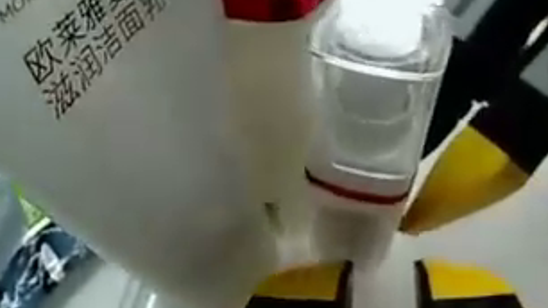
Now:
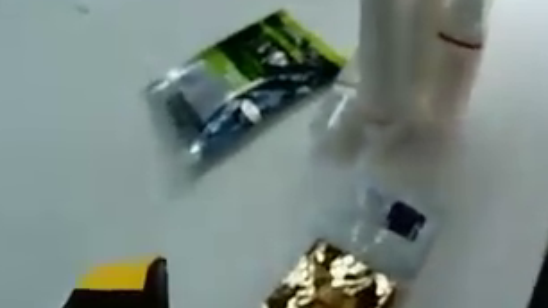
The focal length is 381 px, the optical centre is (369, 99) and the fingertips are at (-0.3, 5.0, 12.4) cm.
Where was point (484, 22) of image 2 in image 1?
[405, 148]
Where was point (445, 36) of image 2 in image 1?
[323, 182]
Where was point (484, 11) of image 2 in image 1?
[403, 123]
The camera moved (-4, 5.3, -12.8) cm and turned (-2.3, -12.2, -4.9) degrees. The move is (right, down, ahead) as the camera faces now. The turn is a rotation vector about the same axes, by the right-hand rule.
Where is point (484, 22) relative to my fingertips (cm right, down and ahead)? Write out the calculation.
Same point in image 1: (405, 148)
Lens distortion: small
With the camera's turn undone = (405, 148) rotated by (2.3, 12.2, 4.9) degrees = (485, 141)
Disparity in y = 141 − 22 = 119 px
Pixels from centre = 141 − 99 = 42 px
Depth = (focal length × move down − pixels from centre × move ahead) / disparity = (381 × 5.3 − 42 × (-12.8)) / 119 = (2019.3 − (-537.6)) / 119 = 2556.9 / 119 = 21.5 cm
Right of the camera ≈ 6.8 cm
Down from the camera ≈ -4.5 cm
From the fingertips = (right, down, depth) − fingertips = (6.8, -4.5, 21.5) − (-0.3, 5.0, 12.4) = (7.1, -9.5, 9.1) cm
Is that point where the fingertips would close? no
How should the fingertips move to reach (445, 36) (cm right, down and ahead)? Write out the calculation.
Same point in image 1: (323, 182)
Lens distortion: small
With the camera's turn undone = (323, 182) rotated by (2.3, 12.2, 4.9) degrees = (398, 165)
Disparity in y = 165 − 36 = 129 px
Pixels from centre = 165 − 99 = 66 px
Depth = (focal length × move down − pixels from centre × move ahead) / disparity = (381 × 5.3 − 66 × (-12.8)) / 129 = (2019.3 − (-844.8)) / 129 = 2864.1 / 129 = 22.2 cm
Right of the camera = (x − centre x) × depth / focal length = (445 − 369) × 22.2 / 381 = 4.4 cm
Down from the camera = (y − centre y) × depth / focal length = (36 − 99) × 22.2 / 381 = -3.7 cm
From the fingertips = (right, down, depth) − fingertips = (4.4, -3.7, 22.2) − (-0.3, 5.0, 12.4) = (4.7, -8.7, 9.8) cm
Is that point where the fingertips would close? no
